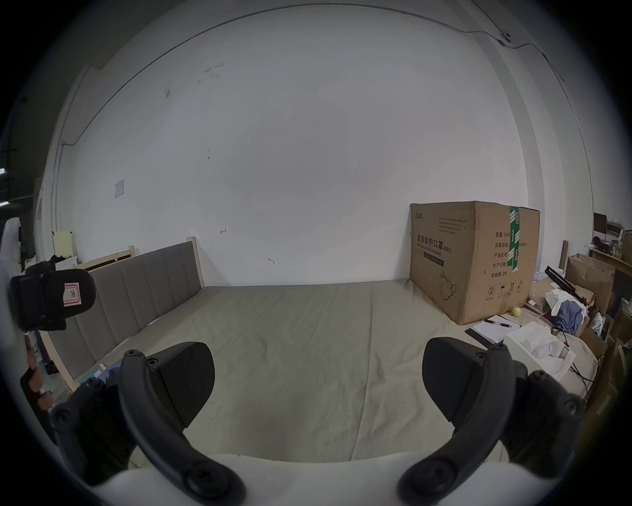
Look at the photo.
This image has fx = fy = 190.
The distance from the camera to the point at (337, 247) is 115.5 cm.
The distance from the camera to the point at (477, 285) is 54.2 cm.
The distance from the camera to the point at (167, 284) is 86.1 cm.
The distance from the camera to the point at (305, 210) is 111.8 cm.
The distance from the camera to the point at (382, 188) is 106.3 cm.
